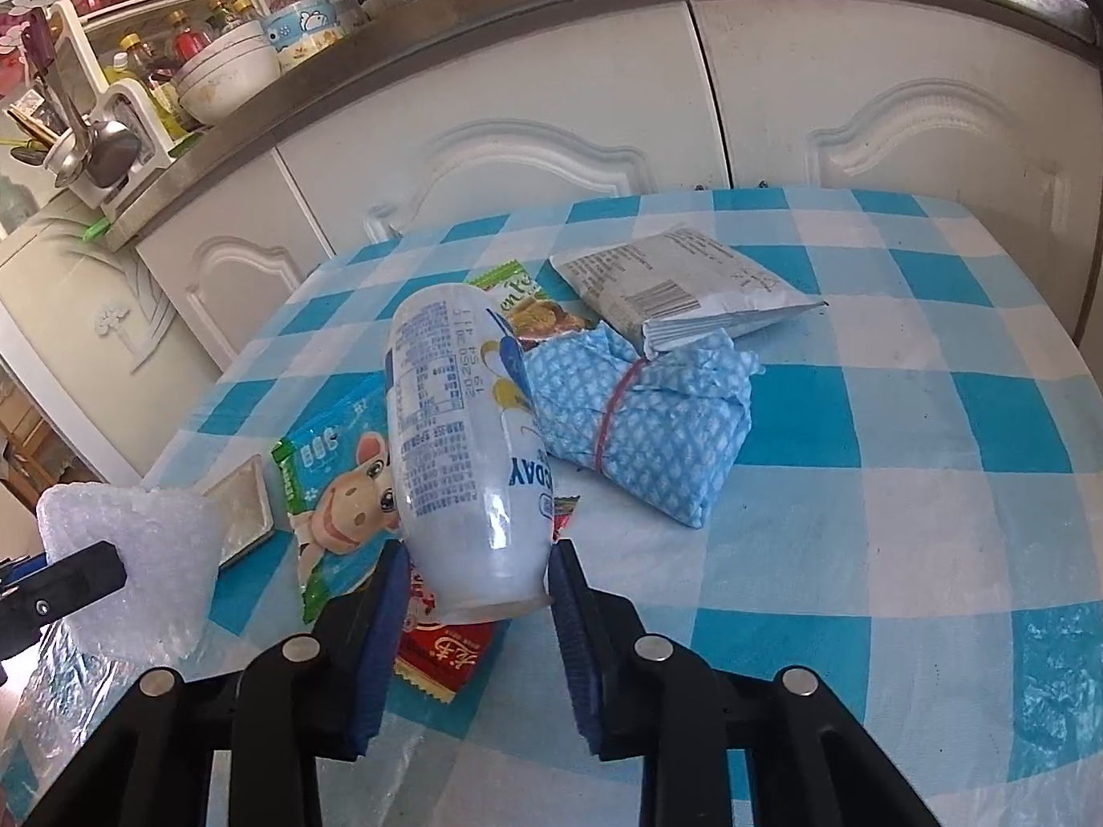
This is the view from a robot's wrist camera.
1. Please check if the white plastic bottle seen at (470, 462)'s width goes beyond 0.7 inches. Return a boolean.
true
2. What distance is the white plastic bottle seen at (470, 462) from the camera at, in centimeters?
11.3
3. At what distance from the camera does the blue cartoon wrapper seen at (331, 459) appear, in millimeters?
220
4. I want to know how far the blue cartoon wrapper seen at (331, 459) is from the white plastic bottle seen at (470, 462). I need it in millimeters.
126
